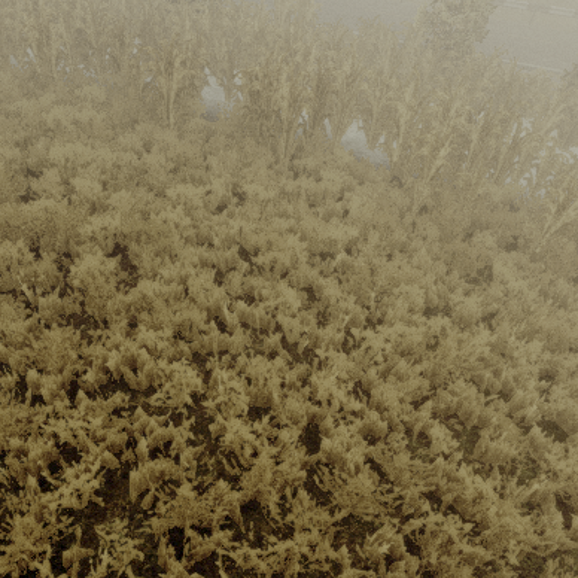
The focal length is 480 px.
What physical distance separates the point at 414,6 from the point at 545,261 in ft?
62.8

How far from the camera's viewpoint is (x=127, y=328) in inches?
225

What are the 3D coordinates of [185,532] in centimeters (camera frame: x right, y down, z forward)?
(-93, 214, 416)

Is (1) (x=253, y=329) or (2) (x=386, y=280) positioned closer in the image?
(1) (x=253, y=329)

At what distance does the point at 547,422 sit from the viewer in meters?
5.90

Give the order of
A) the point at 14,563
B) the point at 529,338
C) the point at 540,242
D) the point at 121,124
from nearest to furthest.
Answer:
the point at 14,563 < the point at 529,338 < the point at 540,242 < the point at 121,124

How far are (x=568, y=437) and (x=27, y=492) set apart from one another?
18.8 feet

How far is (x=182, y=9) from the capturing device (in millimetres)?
13011

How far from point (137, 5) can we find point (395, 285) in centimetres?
1163

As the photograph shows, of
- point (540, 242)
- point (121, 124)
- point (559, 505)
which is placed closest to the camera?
point (559, 505)

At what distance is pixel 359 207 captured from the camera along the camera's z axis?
857 cm

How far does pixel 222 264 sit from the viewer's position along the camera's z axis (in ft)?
22.8

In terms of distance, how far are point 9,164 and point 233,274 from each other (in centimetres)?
470

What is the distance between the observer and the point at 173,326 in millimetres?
5490

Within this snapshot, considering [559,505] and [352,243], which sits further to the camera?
[352,243]

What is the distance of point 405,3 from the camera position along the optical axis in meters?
23.9

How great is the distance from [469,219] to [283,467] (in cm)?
591

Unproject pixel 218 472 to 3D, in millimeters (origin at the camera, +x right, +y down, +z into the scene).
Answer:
(-727, 1839, 4752)

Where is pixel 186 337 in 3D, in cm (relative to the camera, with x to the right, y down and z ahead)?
(-131, 61, 594)

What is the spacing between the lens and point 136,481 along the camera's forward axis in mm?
4332

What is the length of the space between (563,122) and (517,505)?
11.0m

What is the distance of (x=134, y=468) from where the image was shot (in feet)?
13.9

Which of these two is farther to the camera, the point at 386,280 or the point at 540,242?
the point at 540,242
